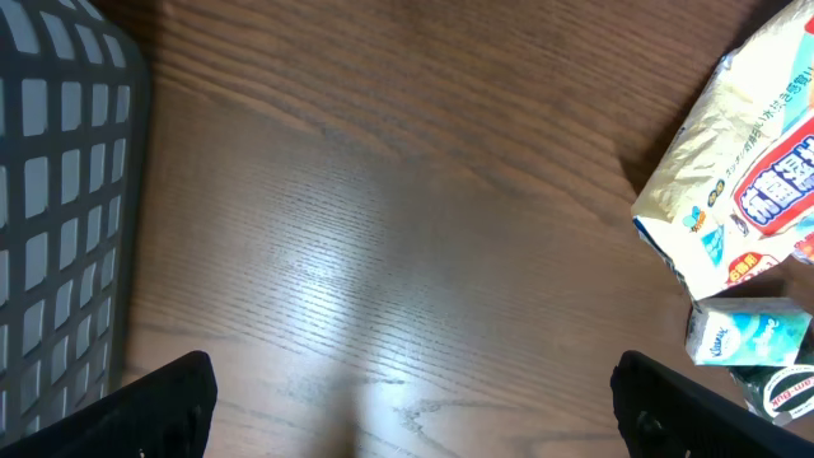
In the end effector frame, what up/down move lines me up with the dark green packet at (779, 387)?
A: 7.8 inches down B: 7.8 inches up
A

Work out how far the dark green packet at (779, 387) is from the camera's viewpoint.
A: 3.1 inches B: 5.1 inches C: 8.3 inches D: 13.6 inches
D

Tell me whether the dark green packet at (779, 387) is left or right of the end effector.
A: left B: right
B

